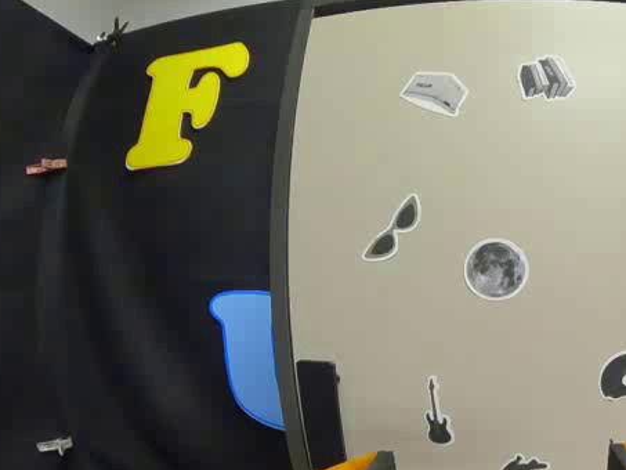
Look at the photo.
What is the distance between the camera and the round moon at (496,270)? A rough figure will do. 12 inches
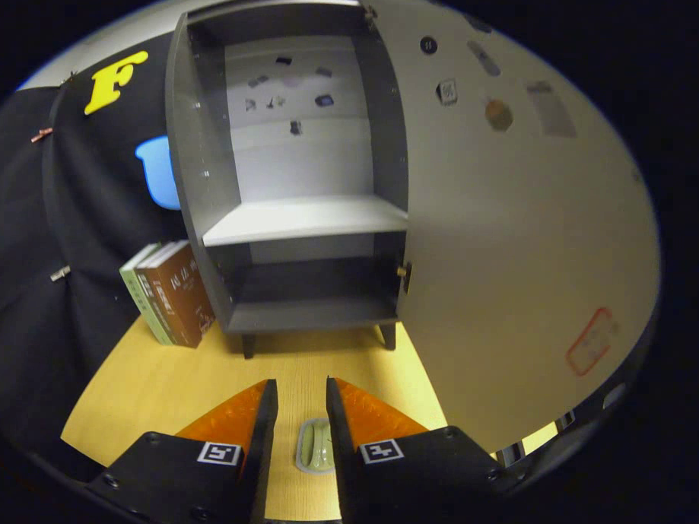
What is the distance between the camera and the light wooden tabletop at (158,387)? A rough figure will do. 13 inches
